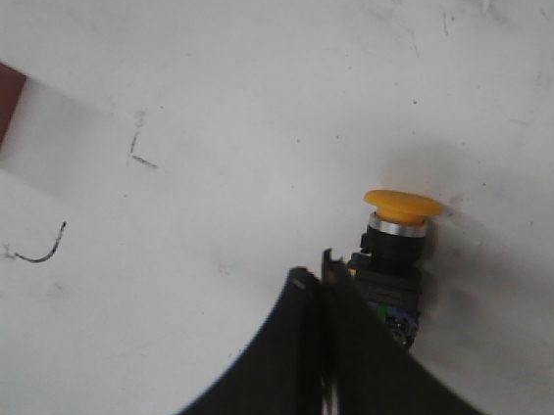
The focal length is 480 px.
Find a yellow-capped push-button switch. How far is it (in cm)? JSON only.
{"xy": [402, 207], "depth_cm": 22.9}
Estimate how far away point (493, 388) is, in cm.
25.2
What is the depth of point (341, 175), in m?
0.265
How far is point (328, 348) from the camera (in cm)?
9.6
